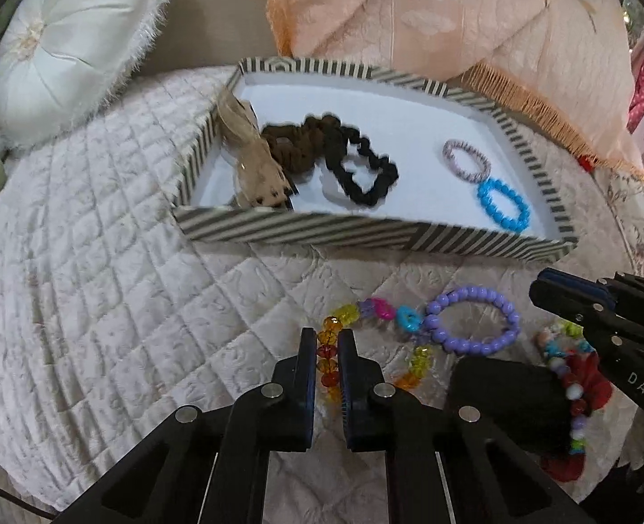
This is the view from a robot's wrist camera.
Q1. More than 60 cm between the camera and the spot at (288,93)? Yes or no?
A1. no

